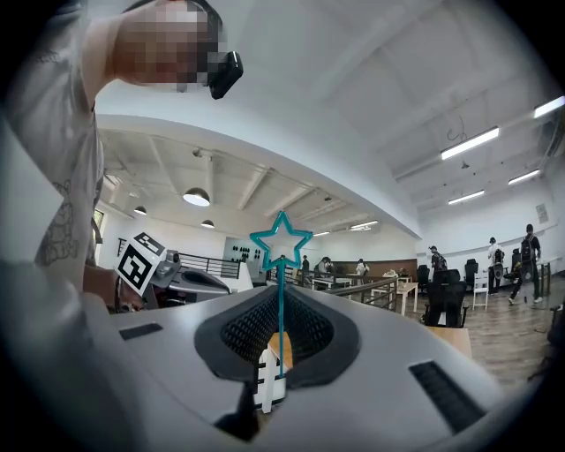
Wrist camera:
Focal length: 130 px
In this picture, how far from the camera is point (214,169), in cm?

371.5 cm

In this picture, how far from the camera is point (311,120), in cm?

152.0 cm

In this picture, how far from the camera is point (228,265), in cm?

636.6 cm

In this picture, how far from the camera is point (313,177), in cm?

136.5 cm

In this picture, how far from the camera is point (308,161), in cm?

126.5 cm

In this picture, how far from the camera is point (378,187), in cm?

201.5 cm

